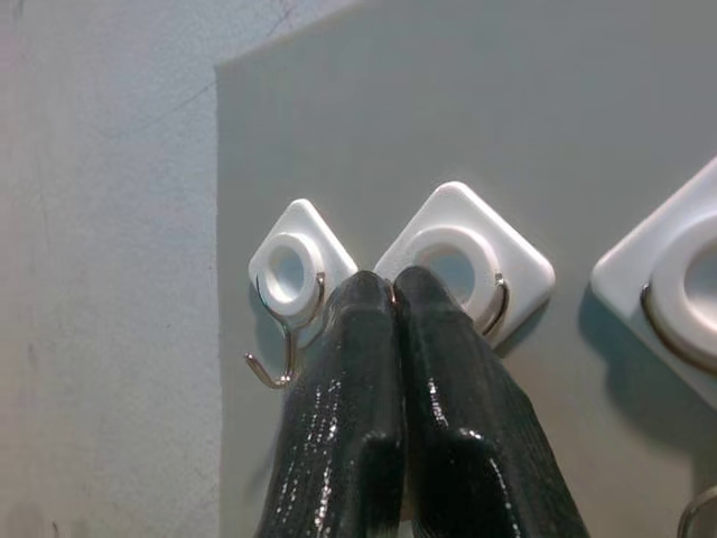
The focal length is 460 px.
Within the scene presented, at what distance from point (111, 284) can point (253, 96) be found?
0.150 m

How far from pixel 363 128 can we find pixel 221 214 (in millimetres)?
84

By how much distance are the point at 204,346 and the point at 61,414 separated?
175mm

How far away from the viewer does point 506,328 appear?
114mm

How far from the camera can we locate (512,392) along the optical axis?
0.064 meters

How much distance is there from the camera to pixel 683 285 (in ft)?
0.296

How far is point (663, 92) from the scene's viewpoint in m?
0.094

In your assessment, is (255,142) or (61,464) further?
(61,464)

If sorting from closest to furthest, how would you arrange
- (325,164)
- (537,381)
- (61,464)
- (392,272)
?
(537,381), (392,272), (325,164), (61,464)

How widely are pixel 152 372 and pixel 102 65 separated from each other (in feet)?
0.602

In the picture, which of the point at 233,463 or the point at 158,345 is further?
the point at 158,345

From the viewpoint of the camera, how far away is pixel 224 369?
193 mm

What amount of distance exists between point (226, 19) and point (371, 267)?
0.132 m

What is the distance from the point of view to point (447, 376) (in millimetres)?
63

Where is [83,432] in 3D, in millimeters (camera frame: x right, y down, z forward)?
(-171, 106, 281)

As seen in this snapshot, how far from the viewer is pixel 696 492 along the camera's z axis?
9.1cm

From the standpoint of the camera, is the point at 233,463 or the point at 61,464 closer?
the point at 233,463

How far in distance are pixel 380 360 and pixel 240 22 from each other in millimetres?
174

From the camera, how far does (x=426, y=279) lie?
9.3 centimetres

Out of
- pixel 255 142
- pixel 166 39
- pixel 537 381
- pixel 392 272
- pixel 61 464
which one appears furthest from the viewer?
pixel 61 464

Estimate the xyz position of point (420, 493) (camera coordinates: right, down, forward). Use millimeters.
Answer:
(8, 31, 61)

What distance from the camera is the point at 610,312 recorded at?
0.328 ft

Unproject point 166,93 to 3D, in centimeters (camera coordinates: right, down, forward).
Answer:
(-9.6, -8.3, 22.6)
